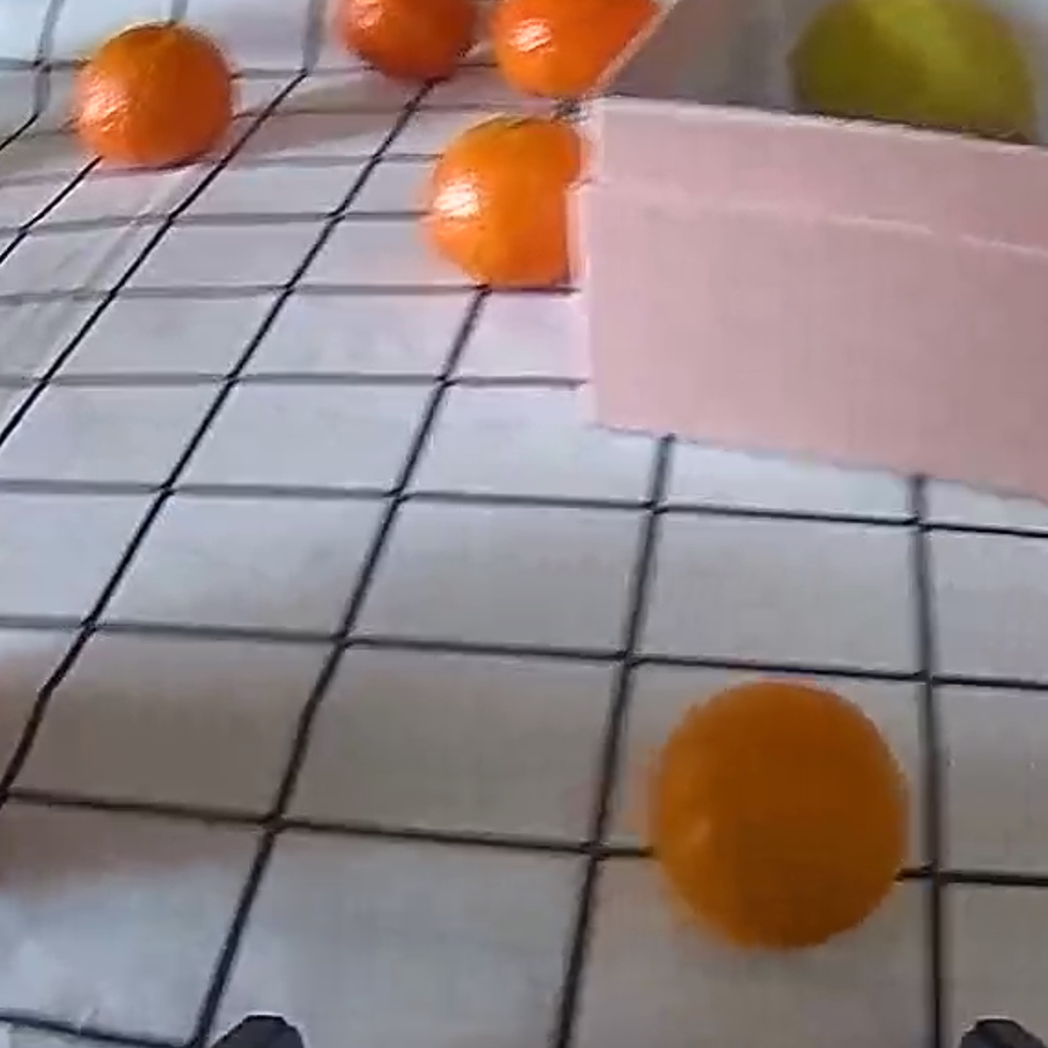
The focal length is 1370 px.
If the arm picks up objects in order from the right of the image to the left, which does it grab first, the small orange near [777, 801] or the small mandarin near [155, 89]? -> The small orange
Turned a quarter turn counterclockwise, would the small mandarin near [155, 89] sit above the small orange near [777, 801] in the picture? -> No
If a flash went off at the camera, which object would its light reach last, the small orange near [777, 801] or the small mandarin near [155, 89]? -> The small mandarin
